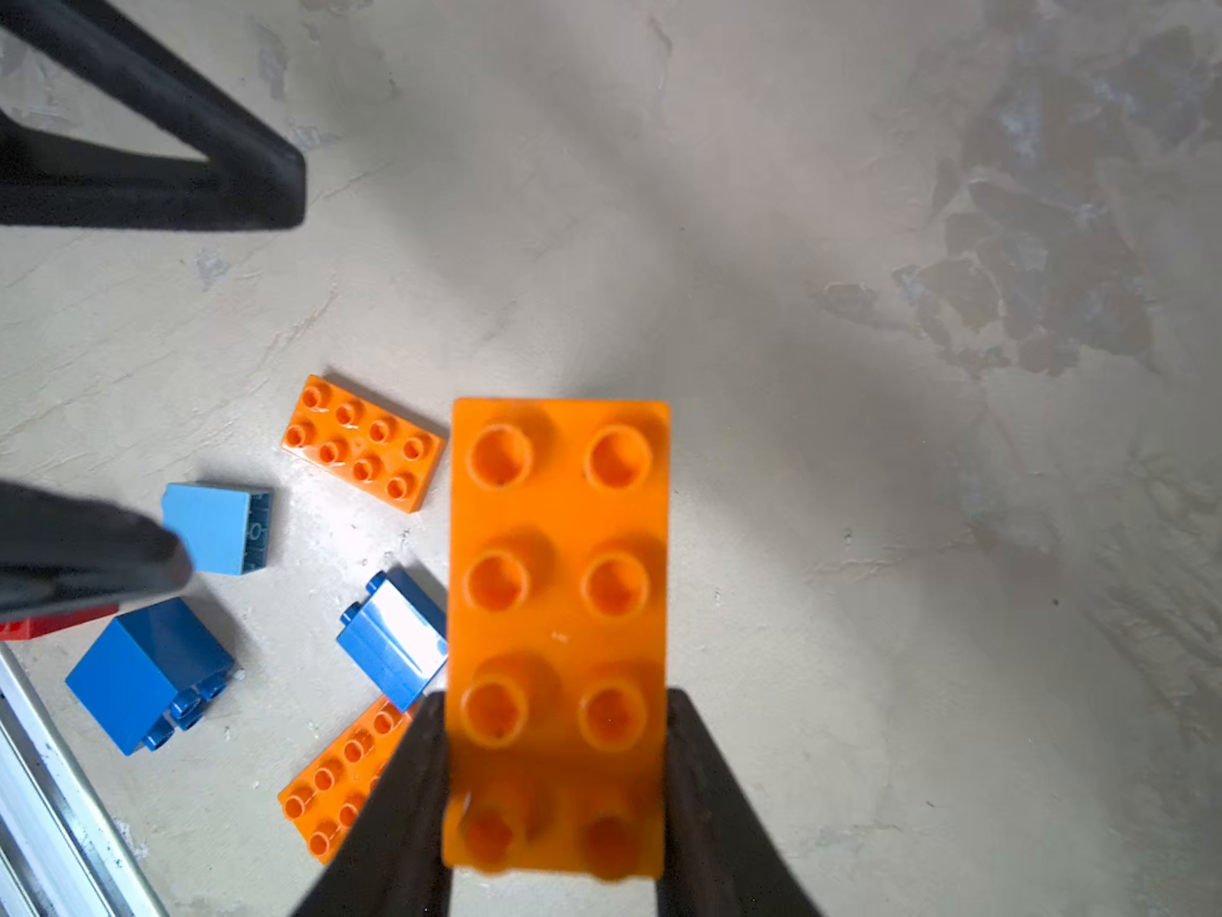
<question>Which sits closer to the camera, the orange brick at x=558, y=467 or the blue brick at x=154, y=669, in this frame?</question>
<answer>The orange brick</answer>
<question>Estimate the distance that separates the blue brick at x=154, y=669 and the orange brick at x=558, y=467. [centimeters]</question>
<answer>21.8 cm</answer>
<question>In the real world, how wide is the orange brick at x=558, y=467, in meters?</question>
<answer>0.033 m</answer>
